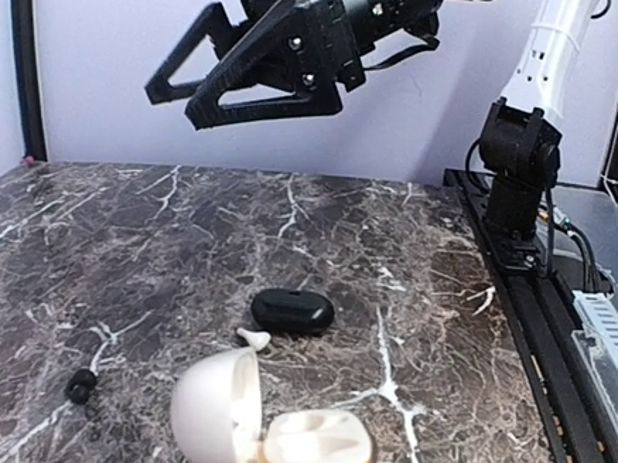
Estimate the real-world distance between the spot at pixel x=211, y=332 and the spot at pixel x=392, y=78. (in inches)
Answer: Around 19.2 in, point to point.
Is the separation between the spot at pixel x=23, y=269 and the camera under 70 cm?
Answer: yes
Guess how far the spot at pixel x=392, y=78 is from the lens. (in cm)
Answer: About 69.7 cm.
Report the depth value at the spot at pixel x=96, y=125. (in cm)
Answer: Somewhere near 78.3 cm.
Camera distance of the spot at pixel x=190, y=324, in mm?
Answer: 384 mm, roughly.
